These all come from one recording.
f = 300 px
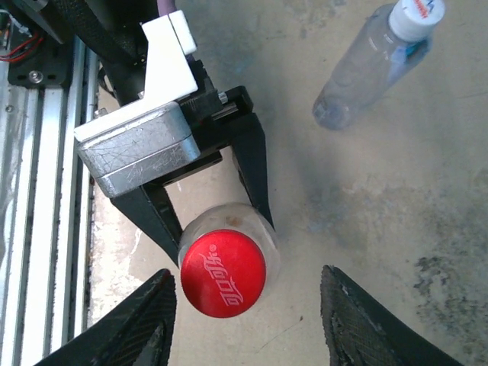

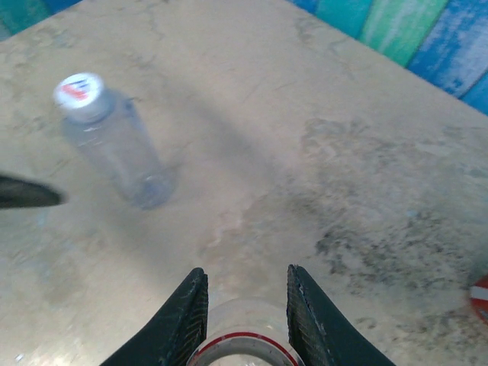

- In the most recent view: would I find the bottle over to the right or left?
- left
